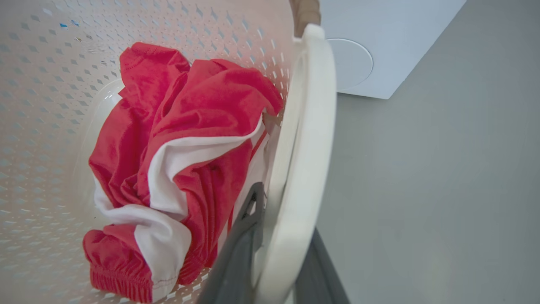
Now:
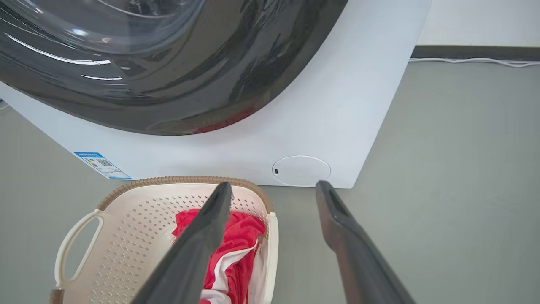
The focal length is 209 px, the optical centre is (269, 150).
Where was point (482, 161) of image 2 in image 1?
out of view
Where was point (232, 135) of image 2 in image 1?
out of view
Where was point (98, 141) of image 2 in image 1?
out of view
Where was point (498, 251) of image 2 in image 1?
out of view
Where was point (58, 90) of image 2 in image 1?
out of view
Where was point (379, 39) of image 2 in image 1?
out of view
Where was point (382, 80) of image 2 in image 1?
out of view
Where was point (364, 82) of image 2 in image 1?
out of view
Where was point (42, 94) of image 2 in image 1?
out of view
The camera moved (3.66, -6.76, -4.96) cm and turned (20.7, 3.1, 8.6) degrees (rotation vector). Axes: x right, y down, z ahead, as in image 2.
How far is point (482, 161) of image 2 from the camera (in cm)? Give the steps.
Match in image 1: out of view, so can't triangulate
Estimated depth ≈ 44.8 cm
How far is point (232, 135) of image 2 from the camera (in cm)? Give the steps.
Match in image 1: out of view, so can't triangulate
Estimated depth ≈ 30.8 cm
